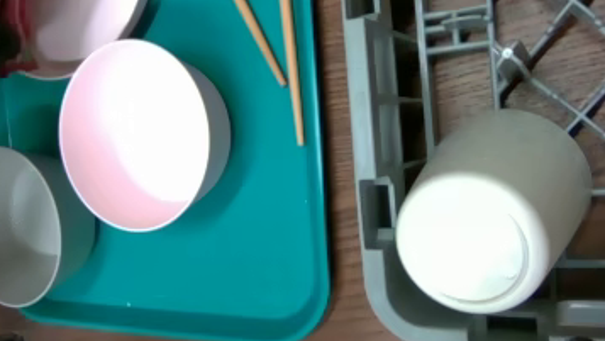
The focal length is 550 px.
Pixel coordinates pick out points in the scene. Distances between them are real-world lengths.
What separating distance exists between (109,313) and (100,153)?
12.9 cm

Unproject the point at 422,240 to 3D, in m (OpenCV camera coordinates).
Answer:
(0.045, 0.026, 0.208)

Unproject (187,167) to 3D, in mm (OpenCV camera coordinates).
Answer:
(-79, -2, 374)

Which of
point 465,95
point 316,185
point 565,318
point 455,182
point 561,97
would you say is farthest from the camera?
point 316,185

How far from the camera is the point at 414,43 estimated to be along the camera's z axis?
0.956 feet

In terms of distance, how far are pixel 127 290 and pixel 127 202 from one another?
0.287 feet

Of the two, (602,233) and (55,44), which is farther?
(55,44)

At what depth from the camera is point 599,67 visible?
10.86 inches

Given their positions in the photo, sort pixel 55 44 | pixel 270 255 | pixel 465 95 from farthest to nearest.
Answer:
pixel 55 44 → pixel 270 255 → pixel 465 95

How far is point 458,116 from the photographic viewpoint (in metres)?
0.304

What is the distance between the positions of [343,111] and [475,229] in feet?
0.497

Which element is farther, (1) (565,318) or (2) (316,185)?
(2) (316,185)

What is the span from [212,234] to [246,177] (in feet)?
0.165

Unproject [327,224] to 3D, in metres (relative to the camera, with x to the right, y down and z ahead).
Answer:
(0.016, 0.034, 0.345)

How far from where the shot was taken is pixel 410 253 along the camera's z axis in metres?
0.211

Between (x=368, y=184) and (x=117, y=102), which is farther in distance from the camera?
(x=117, y=102)

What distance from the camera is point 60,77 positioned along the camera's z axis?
0.406m

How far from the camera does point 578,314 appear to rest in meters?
0.223

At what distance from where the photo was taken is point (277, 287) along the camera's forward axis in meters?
0.364

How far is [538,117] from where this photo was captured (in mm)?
260

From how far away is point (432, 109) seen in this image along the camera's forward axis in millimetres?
301

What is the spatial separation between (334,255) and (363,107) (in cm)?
14.5

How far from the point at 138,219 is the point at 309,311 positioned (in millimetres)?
125
